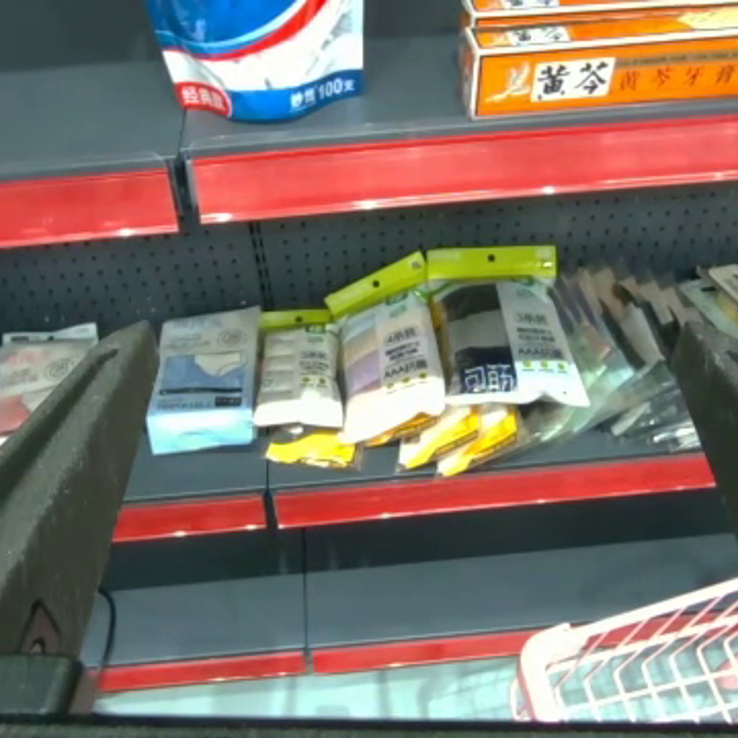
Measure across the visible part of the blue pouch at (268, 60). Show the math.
Actual size ≈ 12.2 cm
Edge pixels: (165, 60), (361, 60)
Size in pixels = 361 − 165 = 196 px
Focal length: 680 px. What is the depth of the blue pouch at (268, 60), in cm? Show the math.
Distance from the camera = focal length × actual size / size in pixels = 680 × 12.2 / 196 = 42.3 cm
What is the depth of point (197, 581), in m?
1.064
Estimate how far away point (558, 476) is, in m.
0.696
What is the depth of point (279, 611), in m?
1.033
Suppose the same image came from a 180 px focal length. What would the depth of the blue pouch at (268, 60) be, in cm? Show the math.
Distance from the camera = focal length × actual size / size in pixels = 180 × 12.2 / 196 = 11.2 cm
